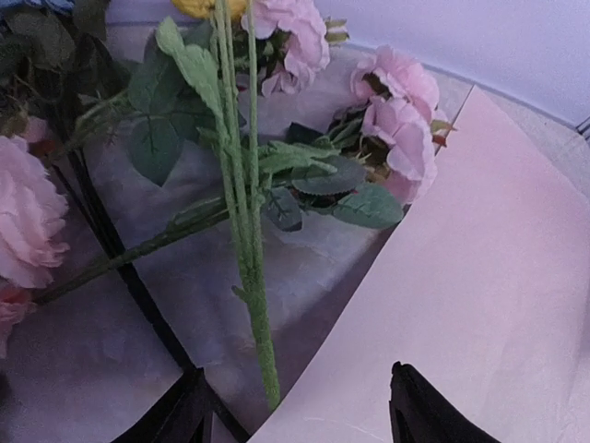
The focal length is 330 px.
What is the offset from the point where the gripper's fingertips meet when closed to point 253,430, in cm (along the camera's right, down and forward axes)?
(-2.4, 6.1, 5.5)

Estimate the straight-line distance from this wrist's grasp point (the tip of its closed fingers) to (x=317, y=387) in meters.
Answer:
0.087

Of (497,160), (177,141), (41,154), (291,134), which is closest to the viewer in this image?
(41,154)

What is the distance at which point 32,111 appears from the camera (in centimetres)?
15.0

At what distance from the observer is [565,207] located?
0.338m

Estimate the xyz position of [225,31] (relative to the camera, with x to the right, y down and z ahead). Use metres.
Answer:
(-0.044, -0.118, 0.176)

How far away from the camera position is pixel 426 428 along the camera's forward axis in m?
0.064

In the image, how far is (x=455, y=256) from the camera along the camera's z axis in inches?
9.28

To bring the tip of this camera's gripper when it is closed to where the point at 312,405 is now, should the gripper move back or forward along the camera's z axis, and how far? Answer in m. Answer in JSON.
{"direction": "forward", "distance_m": 0.070}

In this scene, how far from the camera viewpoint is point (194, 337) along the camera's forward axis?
16.3 centimetres

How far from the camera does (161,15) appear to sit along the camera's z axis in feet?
0.841

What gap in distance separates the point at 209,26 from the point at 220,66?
1.57 inches

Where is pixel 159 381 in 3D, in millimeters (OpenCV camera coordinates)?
(-72, 84, 147)

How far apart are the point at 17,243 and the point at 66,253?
0.078 metres

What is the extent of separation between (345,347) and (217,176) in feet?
0.440

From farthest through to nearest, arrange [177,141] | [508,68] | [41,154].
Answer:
[508,68] > [177,141] > [41,154]

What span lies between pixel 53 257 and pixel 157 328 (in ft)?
0.241

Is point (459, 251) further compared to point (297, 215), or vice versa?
point (459, 251)

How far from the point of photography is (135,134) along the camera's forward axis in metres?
0.174

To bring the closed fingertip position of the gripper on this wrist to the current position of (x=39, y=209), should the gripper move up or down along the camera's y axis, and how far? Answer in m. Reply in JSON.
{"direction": "up", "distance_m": 0.055}

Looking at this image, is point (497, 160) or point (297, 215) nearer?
point (297, 215)

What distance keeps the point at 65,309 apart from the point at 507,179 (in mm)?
408

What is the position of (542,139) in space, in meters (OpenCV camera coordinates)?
(0.386, -0.129, 0.397)

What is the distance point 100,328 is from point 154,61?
148mm

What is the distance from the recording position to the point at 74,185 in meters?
0.174

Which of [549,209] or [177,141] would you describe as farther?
[549,209]

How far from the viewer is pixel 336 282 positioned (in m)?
0.201
